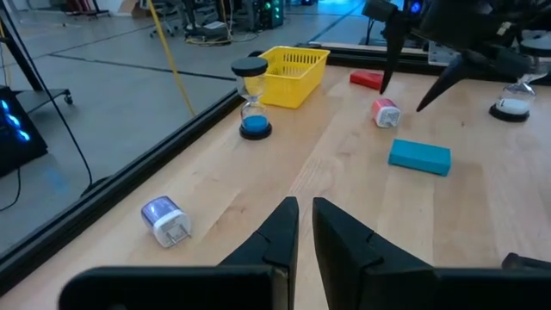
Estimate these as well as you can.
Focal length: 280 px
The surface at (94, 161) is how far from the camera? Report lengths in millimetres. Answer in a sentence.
From the lens, the surface at (94, 161) is about 1779 millimetres away.

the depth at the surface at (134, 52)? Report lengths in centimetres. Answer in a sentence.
The estimated depth of the surface at (134, 52) from the camera is 381.3 centimetres.

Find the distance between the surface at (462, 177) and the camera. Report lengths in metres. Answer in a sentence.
The distance between the lens and the surface at (462, 177) is 0.299 metres.

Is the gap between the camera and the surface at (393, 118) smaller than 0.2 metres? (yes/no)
No.

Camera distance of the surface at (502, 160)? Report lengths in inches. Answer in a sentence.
From the lens, the surface at (502, 160) is about 12.6 inches away.

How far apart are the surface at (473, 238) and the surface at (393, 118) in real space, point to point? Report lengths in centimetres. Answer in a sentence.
The surface at (473, 238) and the surface at (393, 118) are 18.9 centimetres apart.

